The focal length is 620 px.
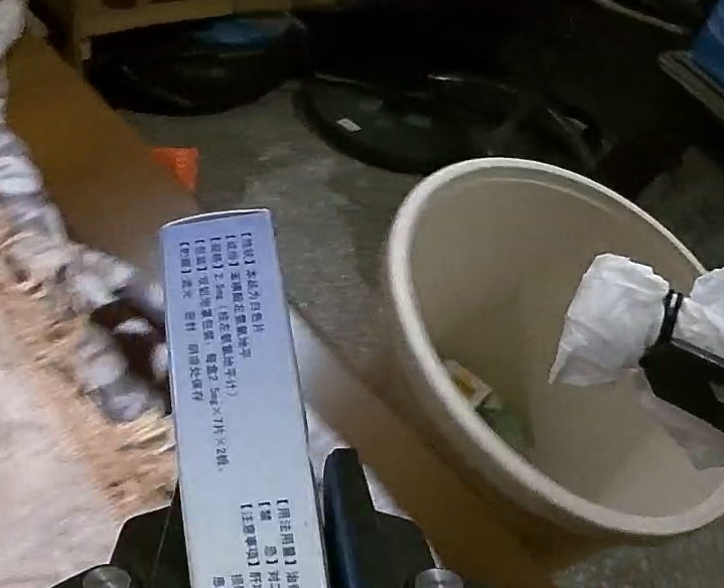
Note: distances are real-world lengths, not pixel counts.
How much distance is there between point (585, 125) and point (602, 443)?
1044 mm

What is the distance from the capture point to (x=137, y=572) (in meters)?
0.077

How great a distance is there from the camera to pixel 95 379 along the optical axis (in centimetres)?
21.9

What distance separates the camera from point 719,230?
921mm

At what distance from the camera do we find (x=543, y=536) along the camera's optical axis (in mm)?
269

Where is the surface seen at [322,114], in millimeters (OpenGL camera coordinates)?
(-70, 351, -1176)

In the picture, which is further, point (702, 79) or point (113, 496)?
point (702, 79)

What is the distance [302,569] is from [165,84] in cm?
109.4

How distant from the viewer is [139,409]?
0.706ft

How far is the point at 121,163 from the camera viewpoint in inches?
12.40

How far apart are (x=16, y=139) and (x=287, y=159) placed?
0.842m

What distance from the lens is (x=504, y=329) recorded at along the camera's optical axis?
528 mm

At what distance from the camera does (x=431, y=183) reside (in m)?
0.368

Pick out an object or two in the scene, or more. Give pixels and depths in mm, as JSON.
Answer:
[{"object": "flat medicine box", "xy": [248, 516], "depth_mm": 79}]

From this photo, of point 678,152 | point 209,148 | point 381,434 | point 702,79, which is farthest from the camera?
point 209,148

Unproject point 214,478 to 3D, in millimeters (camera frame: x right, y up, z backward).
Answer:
(-20, -25, -81)

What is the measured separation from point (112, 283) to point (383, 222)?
0.840m
